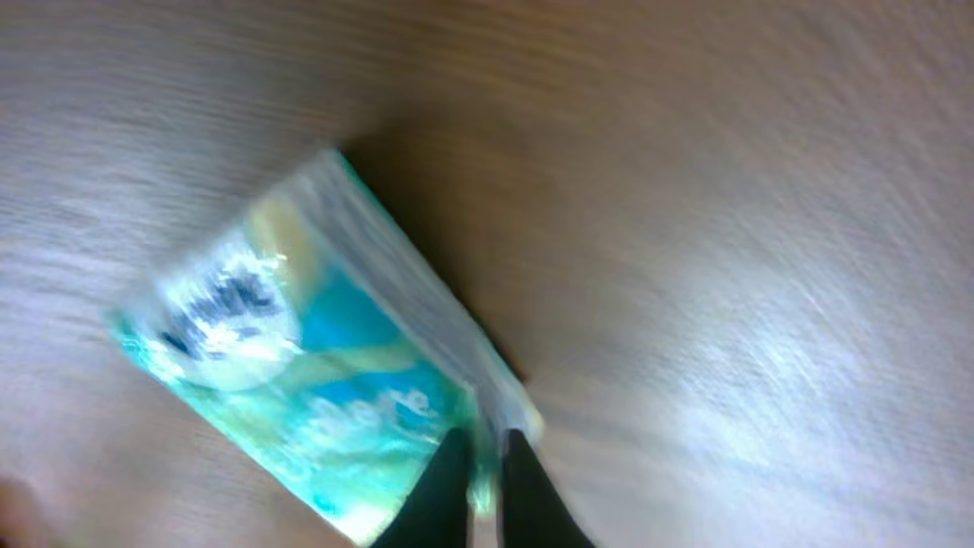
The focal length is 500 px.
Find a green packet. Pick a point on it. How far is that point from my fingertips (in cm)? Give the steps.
Where the fingertips would meet: pixel (481, 453), depth: about 9.5 cm
Green packet: pixel (302, 329), depth: about 9.3 cm
Forward = object depth - fingertip depth = 9.3 - 9.5 = -0.2 cm
Right of the fingertips: about -3.4 cm
Down from the fingertips: about -2.4 cm
Distance = sqrt(forward^2 + right^2 + down^2) = sqrt((-0.2)^2 + (-3.4)^2 + (-2.4)^2) = 4.2 cm
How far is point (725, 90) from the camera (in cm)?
8.1
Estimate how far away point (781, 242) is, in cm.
9.2
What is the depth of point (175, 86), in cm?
9.3
